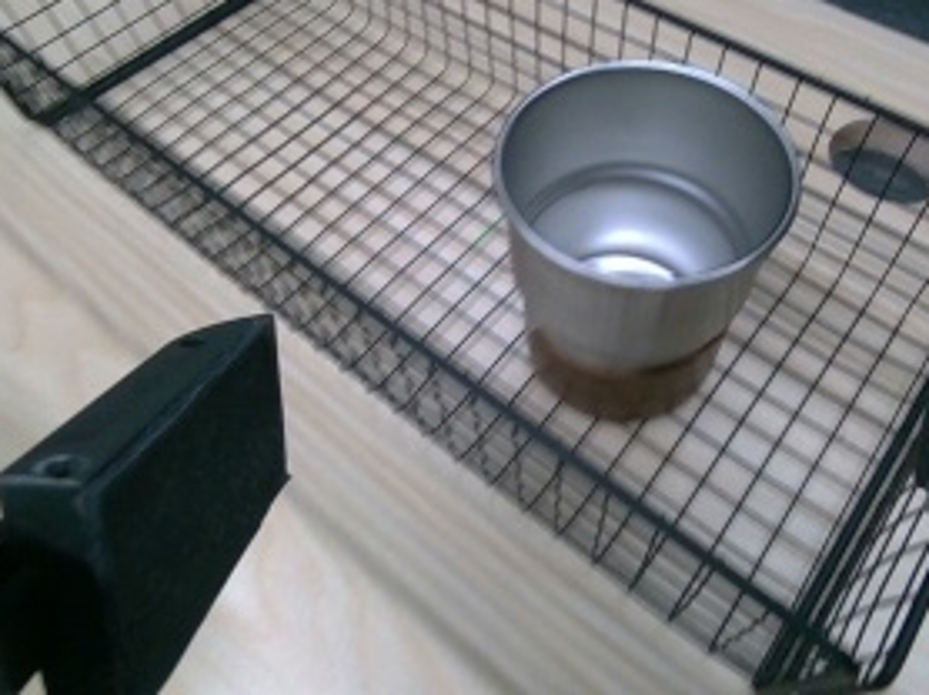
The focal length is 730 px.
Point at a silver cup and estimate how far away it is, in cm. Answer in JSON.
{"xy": [643, 152], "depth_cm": 23.2}
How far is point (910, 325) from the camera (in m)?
0.259
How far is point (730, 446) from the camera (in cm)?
23.4
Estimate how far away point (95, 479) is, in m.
0.058
